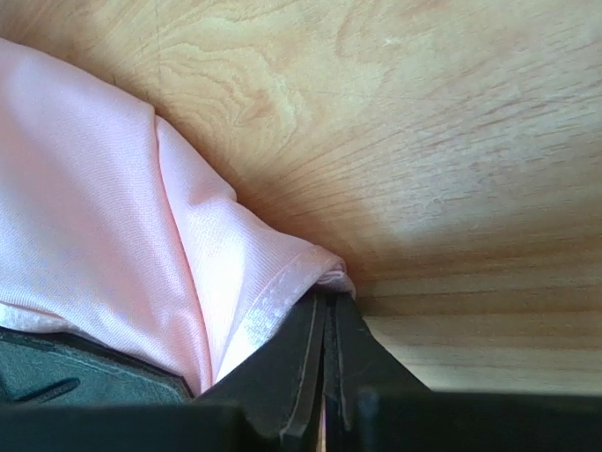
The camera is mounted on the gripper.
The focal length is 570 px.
Q: How far does the napkin @ x=86, y=231 lie from the point of view of this shot? Use millimetres. Leave out the unit.
A: 174
Q: Need to know how much deeper the surface at x=189, y=97 is than the surface at x=274, y=98. Use millimetres. Leave out the unit.
A: 25
Q: Next, the distance between the napkin @ x=86, y=231 and the surface at x=274, y=98. Use millimetres. Leave out the unit.
A: 73
Q: Where along the depth axis is the surface at x=259, y=218, counting from the camera? Use millimetres. Leave out the unit.
A: 157
Q: The surface at x=595, y=35 or the surface at x=159, y=289: which one is nearer the camera?
A: surface at x=595, y=35
Q: what depth is the surface at x=182, y=364 at
Use millimetres. Leave out the unit.
A: 166
Q: The surface at x=349, y=74 is how far from the camera? Use millimetres. Leave out the unit.
A: 125
